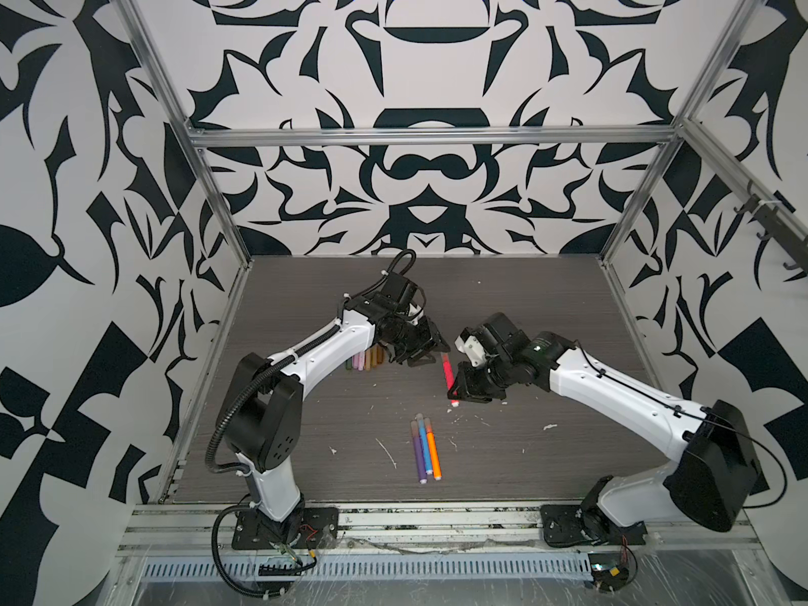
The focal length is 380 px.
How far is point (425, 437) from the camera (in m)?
0.860
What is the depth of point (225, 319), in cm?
114.0
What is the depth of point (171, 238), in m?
0.914
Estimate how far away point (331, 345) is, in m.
0.559
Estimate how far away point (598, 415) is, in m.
0.528
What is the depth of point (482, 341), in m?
0.664
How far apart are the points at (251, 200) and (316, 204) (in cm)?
18.6
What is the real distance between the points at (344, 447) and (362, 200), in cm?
67.2
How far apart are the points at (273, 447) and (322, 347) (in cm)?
14.1
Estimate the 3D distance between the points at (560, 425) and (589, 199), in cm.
65.3
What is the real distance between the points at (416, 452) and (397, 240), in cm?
65.6
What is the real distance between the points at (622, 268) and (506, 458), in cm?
79.3
